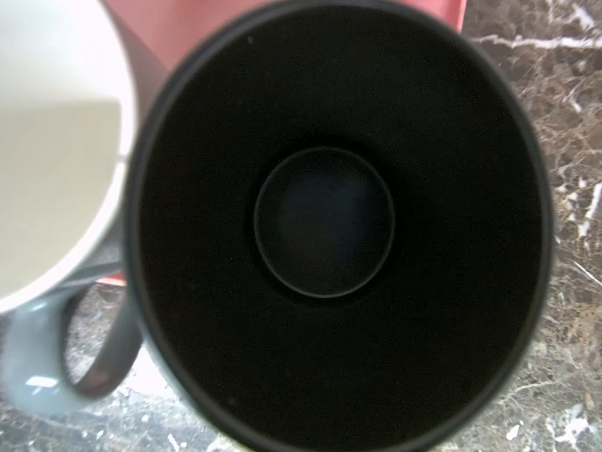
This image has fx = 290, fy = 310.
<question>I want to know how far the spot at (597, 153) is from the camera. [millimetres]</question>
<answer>169</answer>
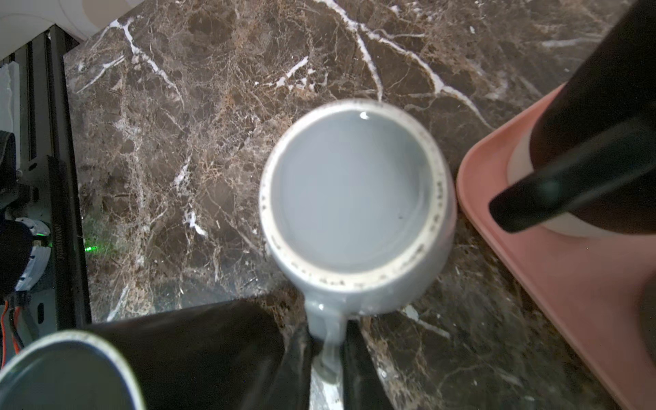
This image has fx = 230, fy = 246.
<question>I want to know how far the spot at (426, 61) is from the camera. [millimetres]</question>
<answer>188</answer>
